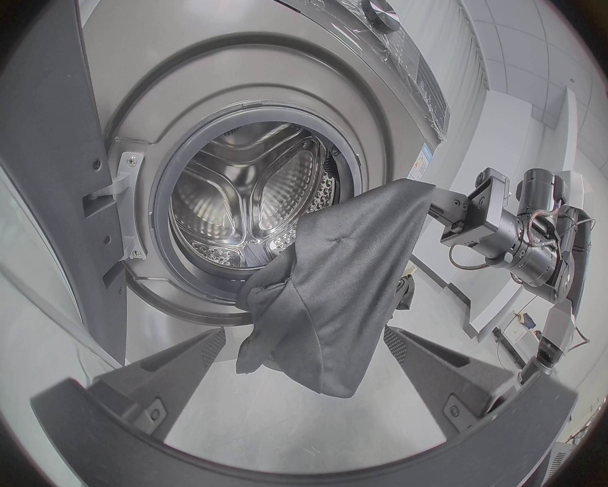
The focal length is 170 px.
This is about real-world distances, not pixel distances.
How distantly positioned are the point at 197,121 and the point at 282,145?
36.6 centimetres

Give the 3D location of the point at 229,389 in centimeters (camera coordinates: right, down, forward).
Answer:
(-21.2, 42.0, 37.0)

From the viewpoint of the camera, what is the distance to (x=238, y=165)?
1.367 ft

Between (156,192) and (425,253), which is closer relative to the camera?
(156,192)

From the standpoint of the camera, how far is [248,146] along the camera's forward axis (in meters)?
0.40

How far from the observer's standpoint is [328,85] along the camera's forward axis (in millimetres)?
158

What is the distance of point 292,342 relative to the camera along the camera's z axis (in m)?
0.19

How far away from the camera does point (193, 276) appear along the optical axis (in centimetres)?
22.9

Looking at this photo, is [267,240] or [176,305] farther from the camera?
[267,240]

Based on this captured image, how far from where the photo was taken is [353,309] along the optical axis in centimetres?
17.2

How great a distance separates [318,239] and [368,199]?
0.07 metres

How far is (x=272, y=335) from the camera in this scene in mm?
197

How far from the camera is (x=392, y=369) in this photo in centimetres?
63.4

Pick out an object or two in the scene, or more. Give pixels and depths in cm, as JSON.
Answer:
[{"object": "steel drum", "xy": [249, 196], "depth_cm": 48.9}, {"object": "cloth", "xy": [333, 292], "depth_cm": 17.5}]

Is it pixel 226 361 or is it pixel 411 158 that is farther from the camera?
pixel 226 361

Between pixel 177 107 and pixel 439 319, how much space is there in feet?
6.27

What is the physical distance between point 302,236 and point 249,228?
43.3 cm

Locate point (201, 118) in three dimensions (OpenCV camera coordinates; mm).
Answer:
(-98, -120, 125)
